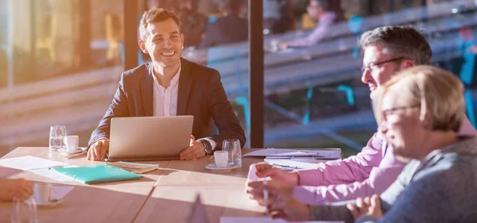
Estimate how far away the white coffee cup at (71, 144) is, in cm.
321.5
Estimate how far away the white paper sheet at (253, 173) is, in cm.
234.2
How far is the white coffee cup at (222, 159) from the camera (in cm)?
270.7
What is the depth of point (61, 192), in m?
2.234
